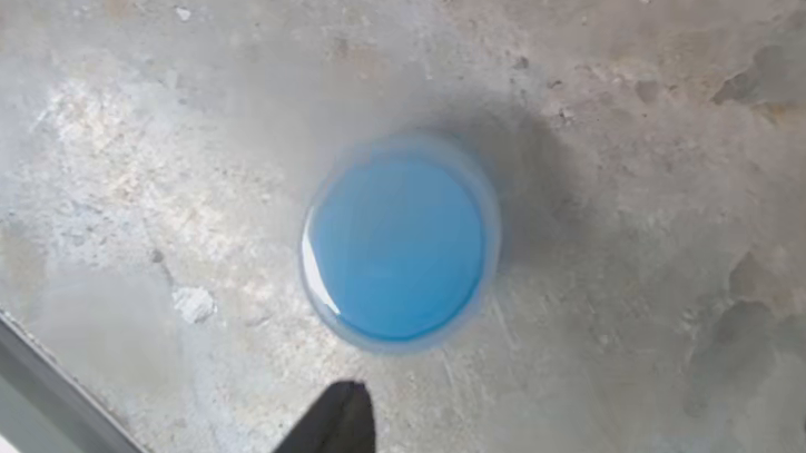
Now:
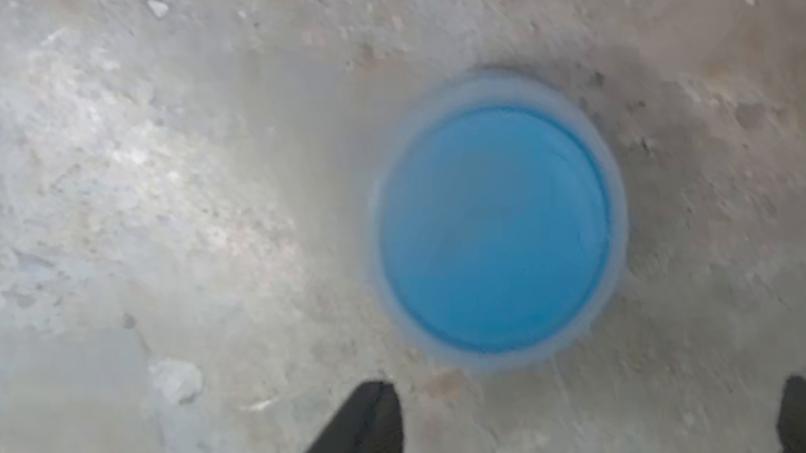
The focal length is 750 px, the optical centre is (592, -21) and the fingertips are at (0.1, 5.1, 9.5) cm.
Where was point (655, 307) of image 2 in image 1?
[573, 247]
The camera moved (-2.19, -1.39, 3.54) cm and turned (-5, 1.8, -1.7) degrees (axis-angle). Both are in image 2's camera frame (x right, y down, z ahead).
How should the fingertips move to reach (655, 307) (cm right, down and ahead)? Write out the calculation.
Match in image 1: (573, 247)
Lens distortion: small
With the camera's turn undone = (573, 247) rotated by (5, -1.8, 1.7) degrees = (543, 175)
Shift in y = 175 - 307 = -132 px
Pixels from centre = 175 - (-21) = 196 px
Depth = (focal length * move down - pixels from centre * move ahead) / shift = (750 * (-1.39) - 196 * 3.54) / (-132) = (-1042.5 - 693.84) / (-132) = -1736.34 / (-132) = 13.2 cm
Right of the camera ≈ 1.1 cm
Down from the camera ≈ 5.3 cm
Offset = (right, down, depth) - fingertips = (1.1, 5.3, 13.2) - (0.1, 5.1, 9.5) = (1.0, 0.2, 3.7) cm
Between the fingers? no
